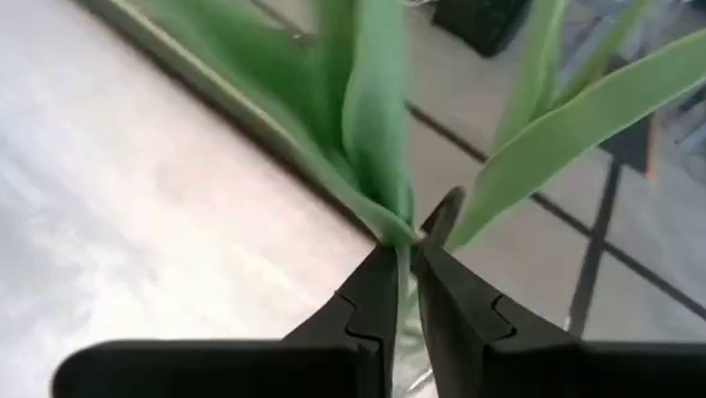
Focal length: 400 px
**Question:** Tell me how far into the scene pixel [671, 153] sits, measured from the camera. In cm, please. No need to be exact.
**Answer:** Pixel [671, 153] is at a depth of 226 centimetres.

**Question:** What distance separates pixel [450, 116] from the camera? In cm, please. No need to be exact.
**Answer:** Looking through the camera, pixel [450, 116] is about 188 centimetres away.

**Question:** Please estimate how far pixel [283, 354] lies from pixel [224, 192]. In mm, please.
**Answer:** Going straight from pixel [283, 354] to pixel [224, 192] covers 323 millimetres.

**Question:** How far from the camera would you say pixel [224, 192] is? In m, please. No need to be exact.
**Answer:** The camera sees pixel [224, 192] at a depth of 0.34 metres.

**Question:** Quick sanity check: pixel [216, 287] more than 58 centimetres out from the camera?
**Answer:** no

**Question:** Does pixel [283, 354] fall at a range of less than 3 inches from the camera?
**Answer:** yes

